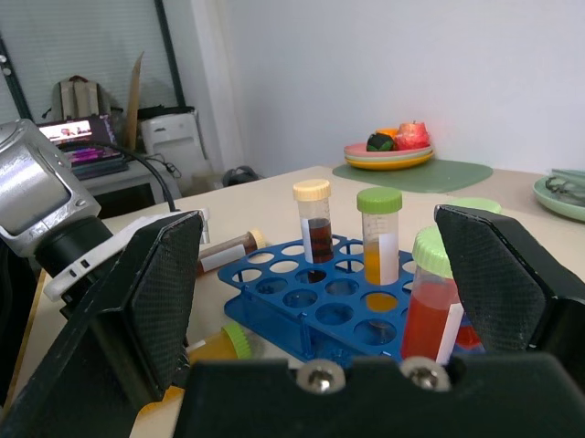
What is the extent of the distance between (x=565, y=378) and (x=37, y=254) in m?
0.284

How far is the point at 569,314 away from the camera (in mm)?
60

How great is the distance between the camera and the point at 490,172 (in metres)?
0.727

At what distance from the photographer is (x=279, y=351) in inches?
11.97

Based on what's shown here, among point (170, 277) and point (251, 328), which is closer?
point (170, 277)

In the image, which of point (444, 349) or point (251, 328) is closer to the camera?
point (444, 349)

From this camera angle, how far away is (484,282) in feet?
0.259

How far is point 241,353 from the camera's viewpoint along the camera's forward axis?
0.275m

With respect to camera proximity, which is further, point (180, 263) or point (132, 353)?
point (180, 263)

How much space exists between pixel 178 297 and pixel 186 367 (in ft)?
0.615

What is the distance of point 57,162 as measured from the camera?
0.248m

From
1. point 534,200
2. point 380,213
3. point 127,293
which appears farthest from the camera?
point 534,200

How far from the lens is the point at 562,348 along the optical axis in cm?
6.1

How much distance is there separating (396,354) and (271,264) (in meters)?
0.163

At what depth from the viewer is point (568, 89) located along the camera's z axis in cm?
60.8

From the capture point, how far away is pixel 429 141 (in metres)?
0.855

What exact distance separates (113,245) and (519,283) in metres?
0.229

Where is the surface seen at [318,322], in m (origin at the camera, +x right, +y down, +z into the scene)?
(0.022, 0.078, 0.268)

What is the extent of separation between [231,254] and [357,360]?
431 mm

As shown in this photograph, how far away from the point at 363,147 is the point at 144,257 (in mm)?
890

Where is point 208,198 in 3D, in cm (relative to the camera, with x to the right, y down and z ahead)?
(-17.3, -4.0, 79.5)

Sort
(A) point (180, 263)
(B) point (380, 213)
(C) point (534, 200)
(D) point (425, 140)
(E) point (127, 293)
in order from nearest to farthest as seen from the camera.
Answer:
(E) point (127, 293), (A) point (180, 263), (B) point (380, 213), (C) point (534, 200), (D) point (425, 140)

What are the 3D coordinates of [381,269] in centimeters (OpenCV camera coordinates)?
(7.7, 4.4, 30.1)
